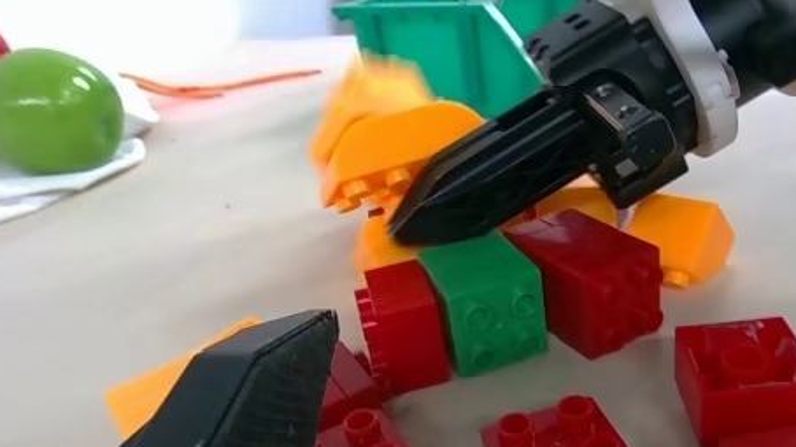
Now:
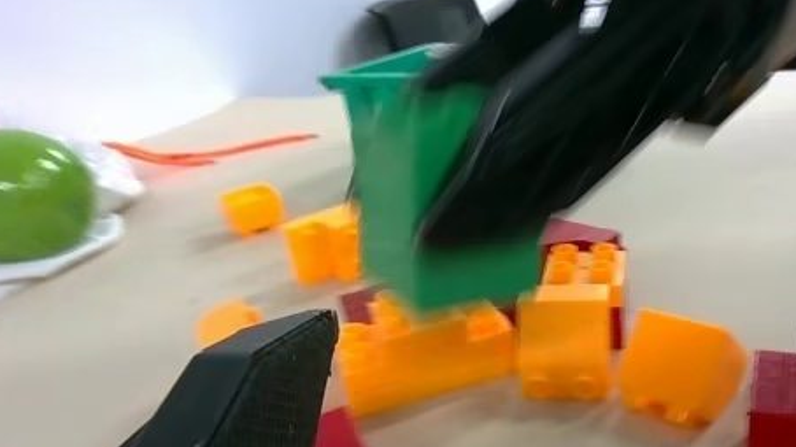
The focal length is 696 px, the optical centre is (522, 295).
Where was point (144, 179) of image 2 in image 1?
[157, 109]
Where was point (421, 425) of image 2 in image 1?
hidden
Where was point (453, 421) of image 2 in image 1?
hidden
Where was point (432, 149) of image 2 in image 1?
moved
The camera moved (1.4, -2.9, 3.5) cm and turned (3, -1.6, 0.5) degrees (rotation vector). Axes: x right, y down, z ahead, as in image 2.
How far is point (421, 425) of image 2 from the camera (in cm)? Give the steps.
Same point in image 1: hidden, so can't triangulate
Depth by eye ≈ 22.7 cm
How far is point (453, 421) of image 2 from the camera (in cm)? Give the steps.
Same point in image 1: hidden, so can't triangulate
Depth by eye ≈ 22.7 cm
